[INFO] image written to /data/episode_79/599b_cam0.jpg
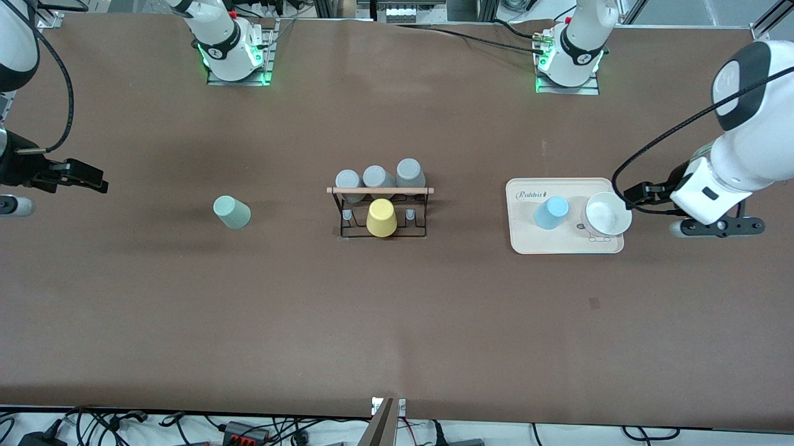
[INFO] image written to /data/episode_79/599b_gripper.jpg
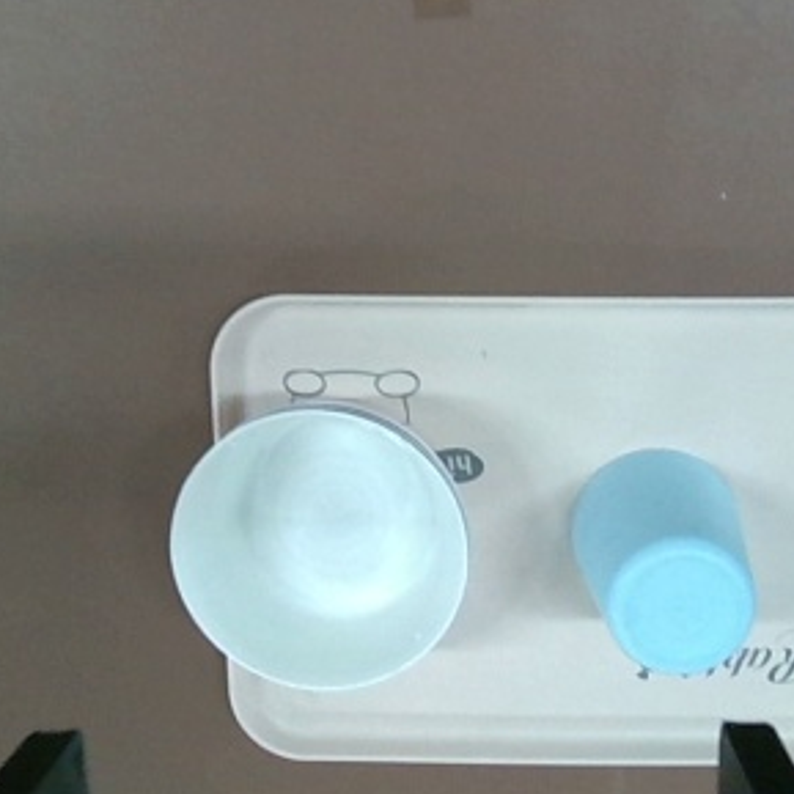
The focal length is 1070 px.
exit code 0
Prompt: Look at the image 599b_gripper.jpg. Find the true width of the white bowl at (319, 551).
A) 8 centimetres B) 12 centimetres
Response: B) 12 centimetres

